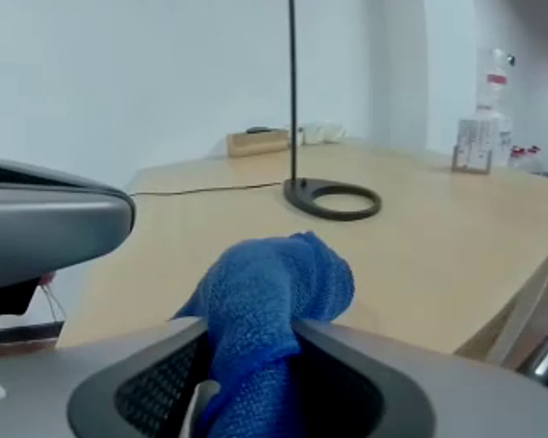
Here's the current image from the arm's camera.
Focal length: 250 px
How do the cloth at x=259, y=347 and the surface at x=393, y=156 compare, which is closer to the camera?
I'd say the cloth at x=259, y=347.
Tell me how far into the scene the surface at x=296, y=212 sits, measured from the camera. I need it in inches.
The surface at x=296, y=212 sits about 18.7 in away.
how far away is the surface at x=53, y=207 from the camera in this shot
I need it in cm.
Approximately 7.0 cm.
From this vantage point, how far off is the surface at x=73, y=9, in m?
0.622 m or so.
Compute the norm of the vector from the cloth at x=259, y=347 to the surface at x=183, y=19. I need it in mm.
About 1163 mm apart.
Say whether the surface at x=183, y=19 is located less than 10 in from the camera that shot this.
No.
